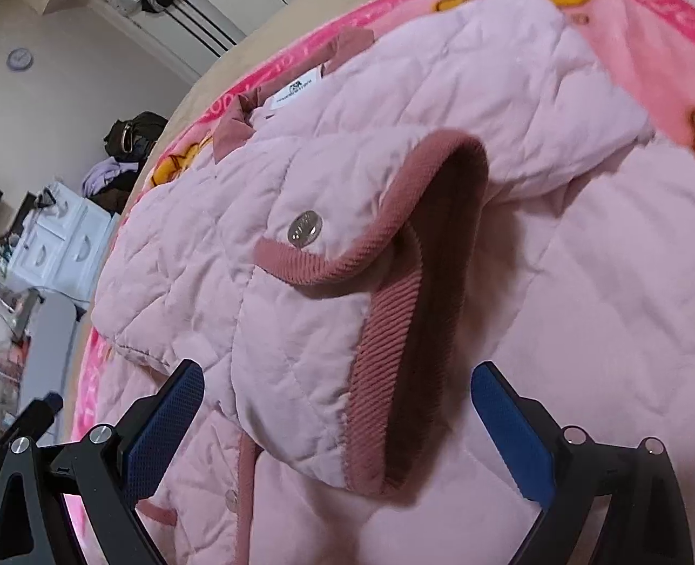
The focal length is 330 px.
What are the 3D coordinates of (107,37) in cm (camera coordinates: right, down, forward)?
(-216.2, -220.6, 174.1)

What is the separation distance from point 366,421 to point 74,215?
1765 millimetres

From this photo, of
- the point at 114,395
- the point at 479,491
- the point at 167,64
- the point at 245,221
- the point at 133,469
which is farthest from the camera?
the point at 167,64

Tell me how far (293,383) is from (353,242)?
5.2 cm

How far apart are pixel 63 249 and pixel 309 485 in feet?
5.37

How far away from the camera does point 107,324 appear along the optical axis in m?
0.24

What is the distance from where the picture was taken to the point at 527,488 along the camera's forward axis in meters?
0.06

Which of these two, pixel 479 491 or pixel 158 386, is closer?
pixel 479 491

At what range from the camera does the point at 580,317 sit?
0.321ft

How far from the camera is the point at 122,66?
1.91 m

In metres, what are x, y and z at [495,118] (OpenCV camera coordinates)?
(0.072, -0.079, 0.135)

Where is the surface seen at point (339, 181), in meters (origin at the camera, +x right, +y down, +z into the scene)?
(-0.003, -0.038, 0.119)

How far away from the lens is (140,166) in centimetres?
148.2

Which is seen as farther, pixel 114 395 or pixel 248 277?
pixel 114 395

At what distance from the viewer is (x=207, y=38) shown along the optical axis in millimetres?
2256

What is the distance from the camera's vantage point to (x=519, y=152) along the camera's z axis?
4.93 inches

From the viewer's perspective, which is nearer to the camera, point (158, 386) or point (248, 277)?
point (248, 277)

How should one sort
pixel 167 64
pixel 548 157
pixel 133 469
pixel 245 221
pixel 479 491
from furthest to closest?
pixel 167 64 → pixel 245 221 → pixel 548 157 → pixel 479 491 → pixel 133 469

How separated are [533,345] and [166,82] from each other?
11.347ft

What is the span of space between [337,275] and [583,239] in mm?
98

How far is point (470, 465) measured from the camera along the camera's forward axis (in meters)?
0.10

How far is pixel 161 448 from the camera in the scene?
73 millimetres

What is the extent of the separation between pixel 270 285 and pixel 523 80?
162 mm
